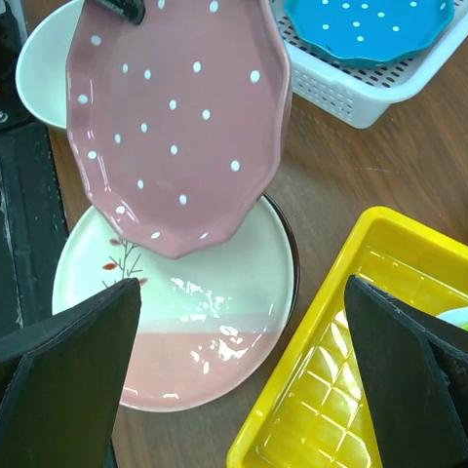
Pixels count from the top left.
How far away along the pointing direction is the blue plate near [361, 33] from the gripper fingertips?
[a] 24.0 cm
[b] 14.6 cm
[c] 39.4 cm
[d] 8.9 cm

[c]

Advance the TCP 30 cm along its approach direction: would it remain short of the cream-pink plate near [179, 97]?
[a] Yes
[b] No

[b]

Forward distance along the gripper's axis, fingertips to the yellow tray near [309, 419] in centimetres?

1.0 cm

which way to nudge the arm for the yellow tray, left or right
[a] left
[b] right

[b]

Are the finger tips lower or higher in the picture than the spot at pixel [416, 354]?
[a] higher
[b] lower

[a]

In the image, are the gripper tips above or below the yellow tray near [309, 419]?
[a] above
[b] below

[a]

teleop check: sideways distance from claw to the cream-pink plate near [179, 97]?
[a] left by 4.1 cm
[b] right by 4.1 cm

[a]

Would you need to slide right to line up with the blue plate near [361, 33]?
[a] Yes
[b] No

[a]

